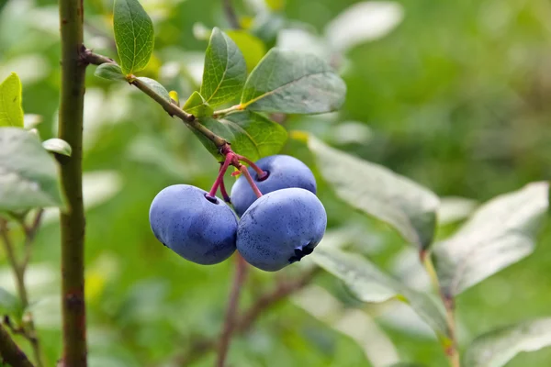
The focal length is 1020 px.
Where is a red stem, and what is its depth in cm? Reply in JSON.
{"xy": [221, 174], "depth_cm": 17.3}
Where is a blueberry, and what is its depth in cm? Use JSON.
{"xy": [281, 228], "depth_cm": 16.7}
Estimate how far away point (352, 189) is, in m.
0.235
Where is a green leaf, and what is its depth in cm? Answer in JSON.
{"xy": [378, 284], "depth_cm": 21.1}
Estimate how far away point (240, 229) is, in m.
0.170
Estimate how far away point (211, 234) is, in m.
0.170
